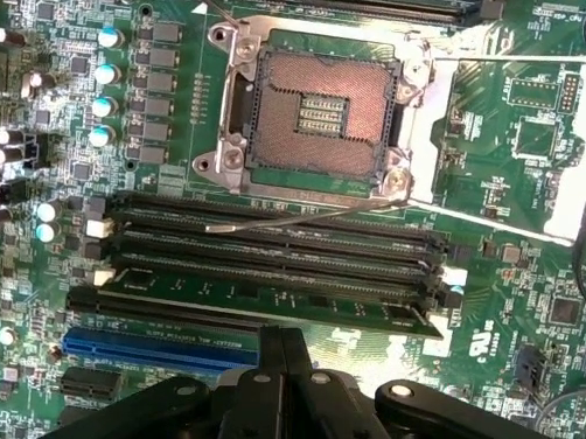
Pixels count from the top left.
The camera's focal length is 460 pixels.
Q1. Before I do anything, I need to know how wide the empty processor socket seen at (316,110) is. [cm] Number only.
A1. 5.8

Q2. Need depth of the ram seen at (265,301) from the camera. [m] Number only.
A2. 0.189

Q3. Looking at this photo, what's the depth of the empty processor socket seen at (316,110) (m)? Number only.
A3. 0.197

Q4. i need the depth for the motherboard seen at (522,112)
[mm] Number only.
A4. 195

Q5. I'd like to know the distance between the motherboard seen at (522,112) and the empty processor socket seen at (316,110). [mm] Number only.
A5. 88

